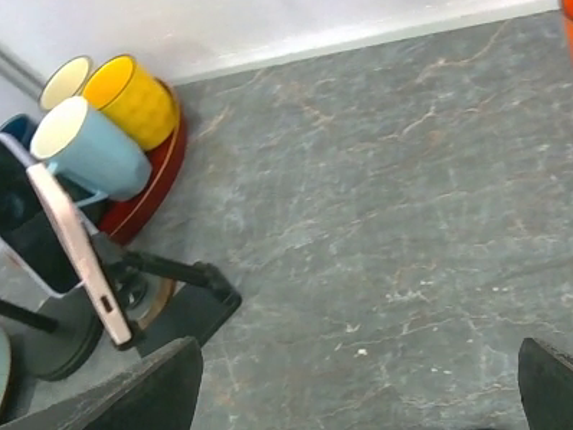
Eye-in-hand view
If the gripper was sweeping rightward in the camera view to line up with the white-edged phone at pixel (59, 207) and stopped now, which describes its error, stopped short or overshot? Overshot
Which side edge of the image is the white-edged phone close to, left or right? Left
